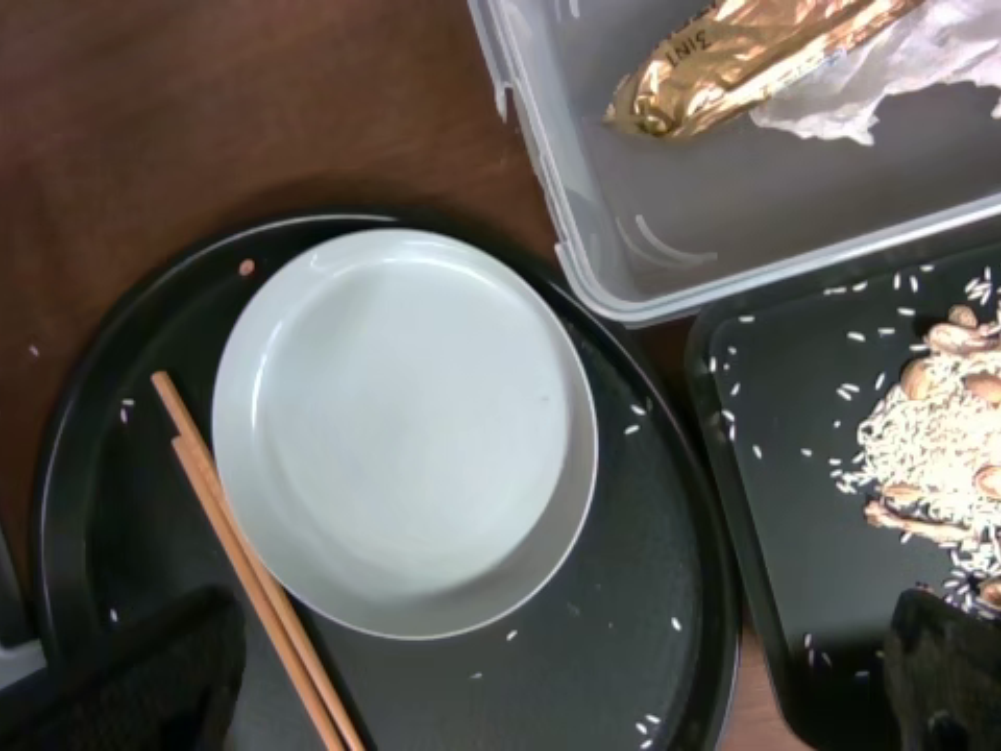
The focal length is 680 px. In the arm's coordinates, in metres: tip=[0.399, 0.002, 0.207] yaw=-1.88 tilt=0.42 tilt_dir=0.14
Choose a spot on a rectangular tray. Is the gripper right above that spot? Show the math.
Rectangular tray: pixel (703, 217)
Spot straight below the gripper: (653, 429)
Error right in the picture ≈ 0.020 m
Error up in the picture ≈ 0.091 m
Picture right, in the arm's axes = (cos(yaw), sin(yaw)) = (cos(-1.88), sin(-1.88)) = (-0.304, -0.953)
Picture up, in the arm's axes = (-sin(yaw), cos(yaw)) = (0.953, -0.304)
Move = error right * picture right + error up * picture up = 0.020 * (-0.304, -0.953) + 0.091 * (0.953, -0.304) = (0.081, -0.047) m
New position = tip + move = (0.399, 0.002) + (0.081, -0.047) = (0.480, -0.045) m
Distance to move = sqrt(0.081^2 + (-0.047)^2) = 0.094 m
Lined up (within 0.02 m)? 0.094 >= 0.02, so no
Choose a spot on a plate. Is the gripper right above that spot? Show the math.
Plate: pixel (403, 418)
Spot straight below the gripper: (653, 429)
Error right in the picture ≈ -0.118 m
Error up in the picture ≈ 0.001 m
Picture right, in the arm's axes = (cos(yaw), sin(yaw)) = (cos(-1.88), sin(-1.88)) = (-0.304, -0.953)
Picture up, in the arm's axes = (-sin(yaw), cos(yaw)) = (0.953, -0.304)
Move = error right * picture right + error up * picture up = -0.118 * (-0.304, -0.953) + 0.001 * (0.953, -0.304) = (0.037, 0.112) m
New position = tip + move = (0.399, 0.002) + (0.037, 0.112) = (0.436, 0.114) m
Distance to move = sqrt(0.037^2 + 0.112^2) = 0.118 m
Lined up (within 0.02 m)? 0.118 >= 0.02, so no
